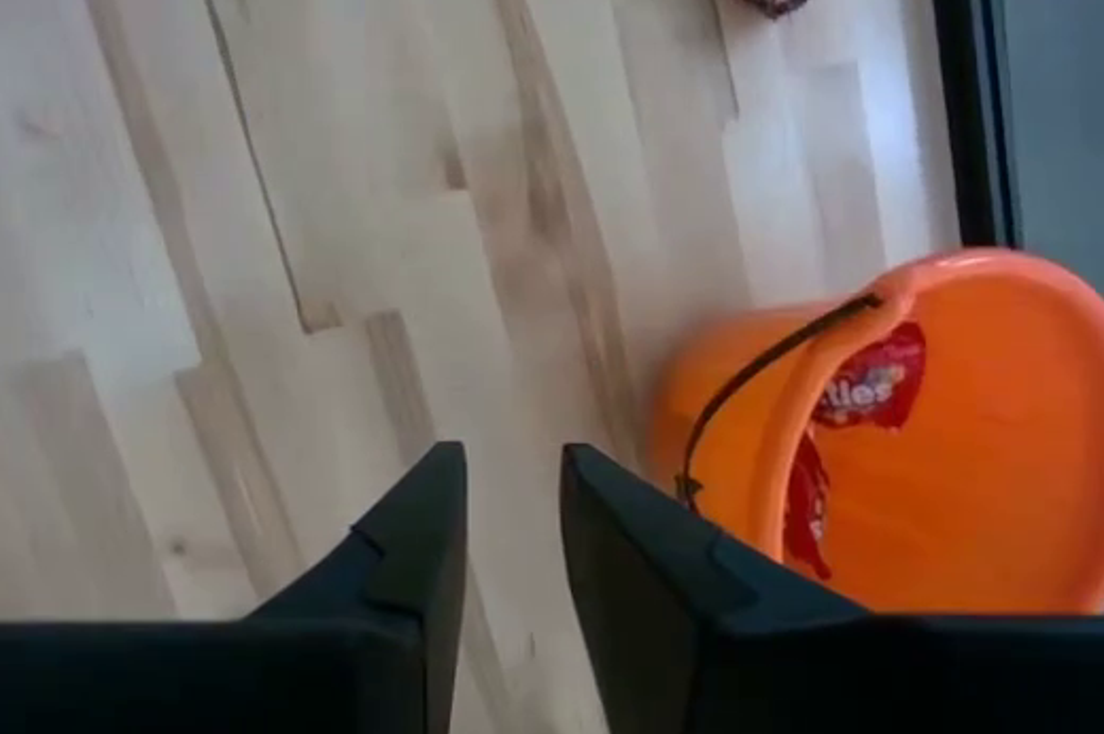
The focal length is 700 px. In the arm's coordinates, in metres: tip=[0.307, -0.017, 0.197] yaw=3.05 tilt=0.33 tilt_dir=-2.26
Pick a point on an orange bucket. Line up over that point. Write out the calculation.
Orange bucket: pixel (984, 503)
Where the gripper would land: (402, 363)
Gap right in the image ≈ 0.238 m
Gap up in the image ≈ -0.054 m
Image right, in the arm's axes = (cos(yaw), sin(yaw)) = (cos(3.05), sin(3.05)) = (-0.996, 0.091)
Image up, in the arm's axes = (-sin(yaw), cos(yaw)) = (-0.091, -0.996)
Move = gap right * image right + gap up * image up = 0.238 * (-0.996, 0.091) + (-0.054) * (-0.091, -0.996) = (-0.232, 0.075) m
Target = tip + move = (0.307, -0.017) + (-0.232, 0.075) = (0.075, 0.058) m
Length of the move = sqrt((-0.232)^2 + 0.075^2) = 0.244 m
Lined up to begin with (within 0.02 m)? 0.244 >= 0.02, so no
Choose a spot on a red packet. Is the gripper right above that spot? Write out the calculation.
Red packet: pixel (871, 393)
Where the gripper would land: (402, 363)
Gap right in the image ≈ 0.209 m
Gap up in the image ≈ -0.012 m
Image right, in the arm's axes = (cos(yaw), sin(yaw)) = (cos(3.05), sin(3.05)) = (-0.996, 0.091)
Image up, in the arm's axes = (-sin(yaw), cos(yaw)) = (-0.091, -0.996)
Move = gap right * image right + gap up * image up = 0.209 * (-0.996, 0.091) + (-0.012) * (-0.091, -0.996) = (-0.207, 0.031) m
Target = tip + move = (0.307, -0.017) + (-0.207, 0.031) = (0.100, 0.014) m
Length of the move = sqrt((-0.207)^2 + 0.031^2) = 0.209 m
Lined up (within 0.02 m)? 0.209 >= 0.02, so no
